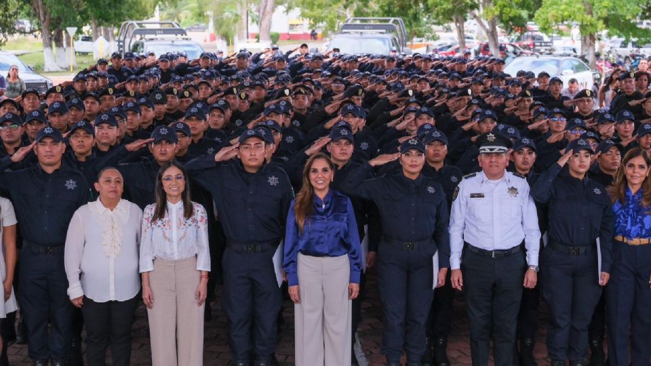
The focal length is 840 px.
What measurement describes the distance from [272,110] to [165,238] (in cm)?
313

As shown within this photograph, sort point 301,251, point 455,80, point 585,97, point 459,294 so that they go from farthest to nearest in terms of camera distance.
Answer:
point 455,80, point 585,97, point 459,294, point 301,251

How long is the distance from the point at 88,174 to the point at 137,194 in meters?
0.49

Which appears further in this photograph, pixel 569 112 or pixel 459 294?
pixel 569 112

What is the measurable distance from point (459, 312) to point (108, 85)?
26.6 feet

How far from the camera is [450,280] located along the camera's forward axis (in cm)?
705

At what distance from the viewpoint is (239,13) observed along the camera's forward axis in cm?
6012

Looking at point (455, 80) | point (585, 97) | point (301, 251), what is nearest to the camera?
point (301, 251)

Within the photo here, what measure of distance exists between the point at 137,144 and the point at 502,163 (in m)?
3.18

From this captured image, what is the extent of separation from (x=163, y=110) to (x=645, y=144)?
583 centimetres

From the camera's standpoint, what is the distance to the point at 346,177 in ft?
23.3

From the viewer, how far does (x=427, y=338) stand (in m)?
7.12

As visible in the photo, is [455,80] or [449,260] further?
[455,80]

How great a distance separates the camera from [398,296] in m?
6.65

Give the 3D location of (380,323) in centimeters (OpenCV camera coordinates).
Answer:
(54, 138, 821)

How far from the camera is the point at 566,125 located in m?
9.48

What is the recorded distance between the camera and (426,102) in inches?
496

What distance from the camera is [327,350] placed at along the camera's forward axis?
646 cm

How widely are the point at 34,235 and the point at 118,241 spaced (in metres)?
0.75

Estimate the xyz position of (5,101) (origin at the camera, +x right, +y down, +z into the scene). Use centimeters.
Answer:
(-398, -101, 1039)

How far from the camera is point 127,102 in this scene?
10.8m

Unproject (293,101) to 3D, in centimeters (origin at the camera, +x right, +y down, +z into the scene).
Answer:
(-41, -107, 1101)

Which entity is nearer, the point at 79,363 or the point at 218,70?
the point at 79,363
